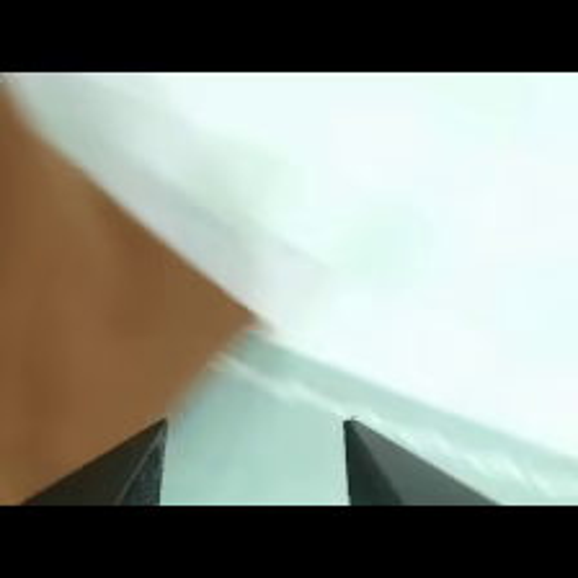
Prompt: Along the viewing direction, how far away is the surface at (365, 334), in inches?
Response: about 10.4 in

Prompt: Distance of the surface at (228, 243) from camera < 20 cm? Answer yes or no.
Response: no

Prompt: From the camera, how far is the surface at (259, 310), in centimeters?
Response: about 27.1 cm

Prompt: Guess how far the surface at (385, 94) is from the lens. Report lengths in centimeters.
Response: about 24.4 cm

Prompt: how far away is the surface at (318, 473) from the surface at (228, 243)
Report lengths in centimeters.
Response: about 11.9 cm

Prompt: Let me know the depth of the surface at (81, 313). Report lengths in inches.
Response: about 11.4 in

